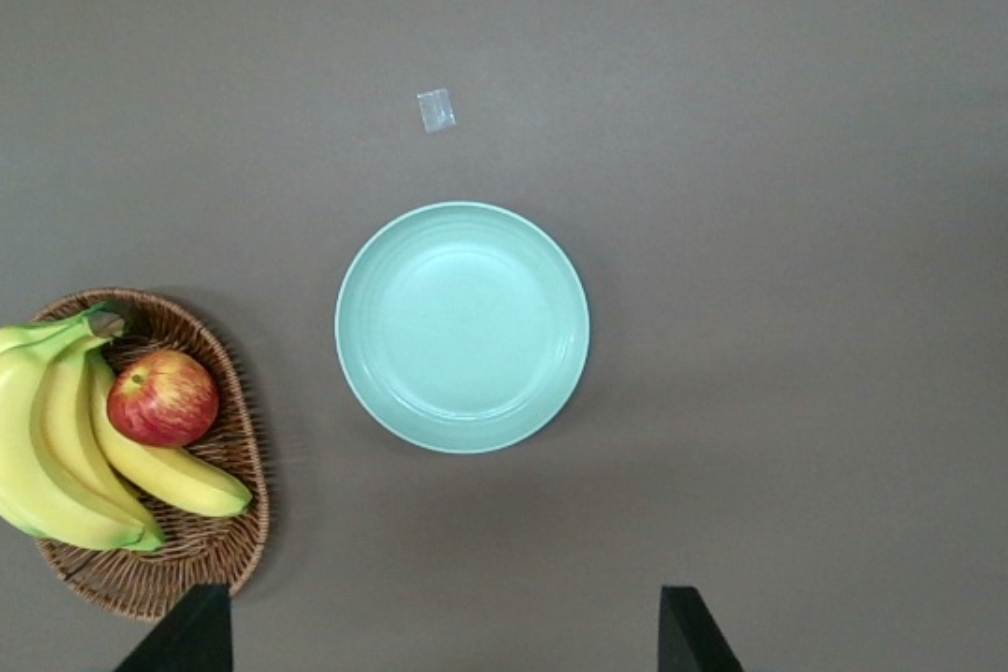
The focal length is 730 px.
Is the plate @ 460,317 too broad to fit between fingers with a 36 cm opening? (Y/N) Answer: N.
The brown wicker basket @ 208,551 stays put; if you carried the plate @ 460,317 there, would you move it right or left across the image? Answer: Left.
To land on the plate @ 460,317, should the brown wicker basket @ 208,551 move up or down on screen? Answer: Up.
